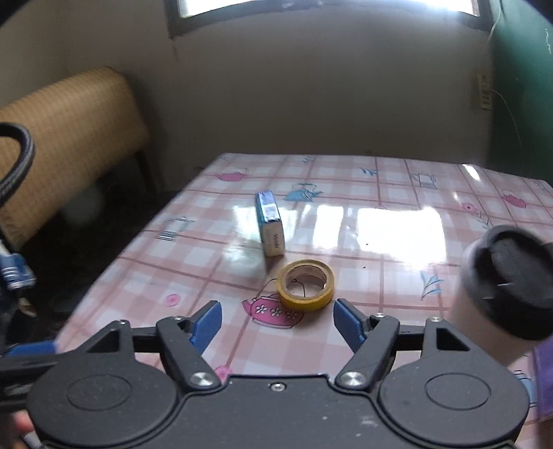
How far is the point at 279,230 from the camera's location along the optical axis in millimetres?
291

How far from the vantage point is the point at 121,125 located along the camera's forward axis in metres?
0.818

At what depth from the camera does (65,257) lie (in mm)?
889

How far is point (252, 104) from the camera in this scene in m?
0.997

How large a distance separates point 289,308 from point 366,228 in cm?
15.9

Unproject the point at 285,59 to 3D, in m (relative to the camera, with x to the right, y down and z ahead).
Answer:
(0.029, -0.749, 0.853)

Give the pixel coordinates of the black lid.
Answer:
(508, 279)

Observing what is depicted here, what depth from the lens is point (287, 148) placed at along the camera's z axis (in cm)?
110.7

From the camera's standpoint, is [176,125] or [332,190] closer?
[332,190]

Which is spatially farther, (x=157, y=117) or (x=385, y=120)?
(x=157, y=117)

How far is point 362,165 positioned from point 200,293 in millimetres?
394

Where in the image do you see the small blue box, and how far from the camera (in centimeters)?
(269, 224), 28.6 centimeters

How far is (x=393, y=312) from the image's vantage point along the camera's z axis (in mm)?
228

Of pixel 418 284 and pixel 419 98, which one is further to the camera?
pixel 419 98

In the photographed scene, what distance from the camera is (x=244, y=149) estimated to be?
3.727ft

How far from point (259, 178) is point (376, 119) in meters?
0.764

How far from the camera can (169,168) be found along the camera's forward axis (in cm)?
125.1

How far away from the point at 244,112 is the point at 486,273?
111.9cm

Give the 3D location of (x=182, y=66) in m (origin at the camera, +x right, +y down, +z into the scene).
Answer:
(-0.433, -0.799, 0.900)

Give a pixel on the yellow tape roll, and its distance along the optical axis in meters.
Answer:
[306, 284], 0.268 meters

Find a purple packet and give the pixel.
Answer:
[543, 376]
